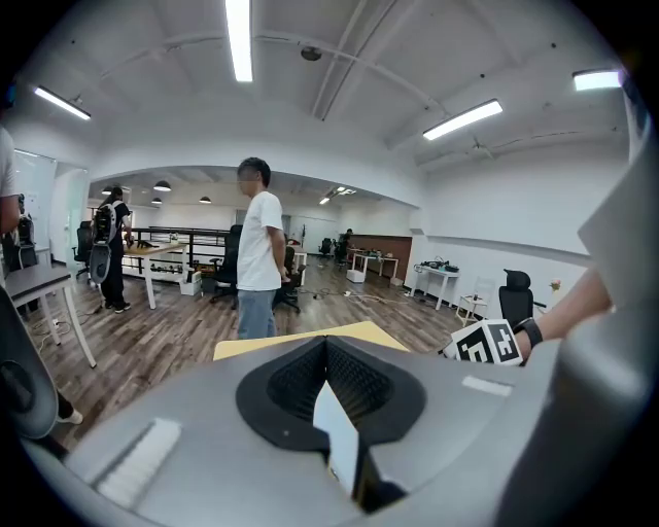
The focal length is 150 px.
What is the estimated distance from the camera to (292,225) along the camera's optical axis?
17.120 ft

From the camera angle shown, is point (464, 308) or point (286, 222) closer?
point (464, 308)

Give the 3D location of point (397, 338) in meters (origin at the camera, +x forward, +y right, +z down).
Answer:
(1.779, 0.938, 1.011)

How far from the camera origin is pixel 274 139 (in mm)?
2289

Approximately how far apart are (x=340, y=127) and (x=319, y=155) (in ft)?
2.770

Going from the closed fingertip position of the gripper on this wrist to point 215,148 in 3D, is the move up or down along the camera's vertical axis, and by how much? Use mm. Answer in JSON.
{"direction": "up", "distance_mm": 1991}

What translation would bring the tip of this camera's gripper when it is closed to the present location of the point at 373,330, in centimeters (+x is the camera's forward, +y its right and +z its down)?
(49.5, 19.3, 24.5)

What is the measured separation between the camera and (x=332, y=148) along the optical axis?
2.617m

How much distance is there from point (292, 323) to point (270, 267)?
48.76 inches

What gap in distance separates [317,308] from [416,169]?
3982 mm

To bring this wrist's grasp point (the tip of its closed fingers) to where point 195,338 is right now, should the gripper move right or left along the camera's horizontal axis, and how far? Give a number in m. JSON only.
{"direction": "left", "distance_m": 1.334}

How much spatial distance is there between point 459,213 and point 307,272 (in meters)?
4.210

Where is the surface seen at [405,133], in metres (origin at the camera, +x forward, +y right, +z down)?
(2.394, 1.597, -2.545)

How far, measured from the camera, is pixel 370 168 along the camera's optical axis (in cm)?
290.6

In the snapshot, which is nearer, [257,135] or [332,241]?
[257,135]

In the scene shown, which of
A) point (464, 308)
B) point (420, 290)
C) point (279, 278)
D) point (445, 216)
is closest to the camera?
point (279, 278)

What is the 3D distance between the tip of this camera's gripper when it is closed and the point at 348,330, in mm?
536

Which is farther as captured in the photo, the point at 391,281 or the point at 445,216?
the point at 391,281

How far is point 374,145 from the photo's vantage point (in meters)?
2.839

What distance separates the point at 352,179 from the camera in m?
2.841

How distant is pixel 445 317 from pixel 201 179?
740.4 cm

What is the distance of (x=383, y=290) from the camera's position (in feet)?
12.237

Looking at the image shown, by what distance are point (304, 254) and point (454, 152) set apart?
12.747 ft

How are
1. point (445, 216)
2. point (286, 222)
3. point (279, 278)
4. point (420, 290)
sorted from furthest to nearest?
point (286, 222) → point (420, 290) → point (445, 216) → point (279, 278)

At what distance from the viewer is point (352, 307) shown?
2.609 m

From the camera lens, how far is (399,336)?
1.830 metres

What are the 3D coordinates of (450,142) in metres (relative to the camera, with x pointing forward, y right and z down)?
(2.157, 2.510, -2.366)
